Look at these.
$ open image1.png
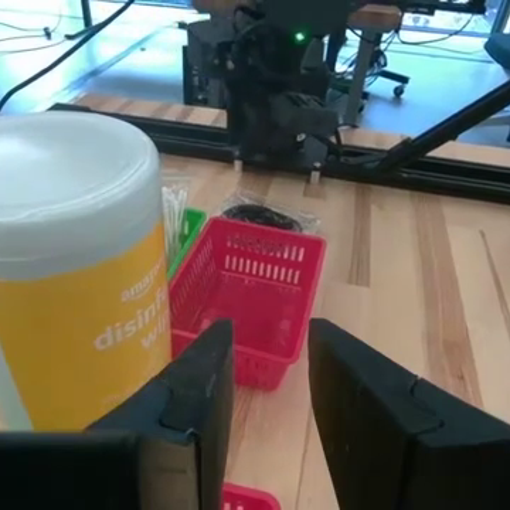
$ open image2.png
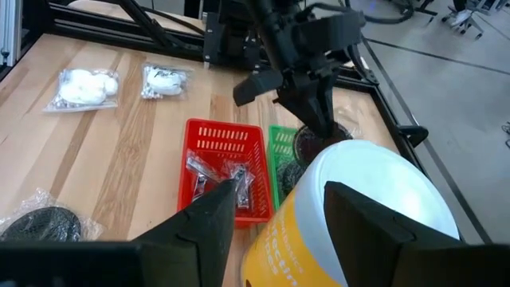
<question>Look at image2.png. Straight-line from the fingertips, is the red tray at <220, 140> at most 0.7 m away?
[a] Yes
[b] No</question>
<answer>a</answer>
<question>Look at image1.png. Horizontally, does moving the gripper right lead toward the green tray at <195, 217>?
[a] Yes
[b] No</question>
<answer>b</answer>
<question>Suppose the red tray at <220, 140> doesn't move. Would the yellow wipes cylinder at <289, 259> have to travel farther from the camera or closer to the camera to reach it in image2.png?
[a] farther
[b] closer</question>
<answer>a</answer>
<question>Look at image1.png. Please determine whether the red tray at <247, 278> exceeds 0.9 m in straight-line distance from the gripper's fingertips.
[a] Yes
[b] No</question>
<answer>b</answer>
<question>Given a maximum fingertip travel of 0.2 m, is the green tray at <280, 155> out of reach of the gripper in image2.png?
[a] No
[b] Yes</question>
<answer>b</answer>
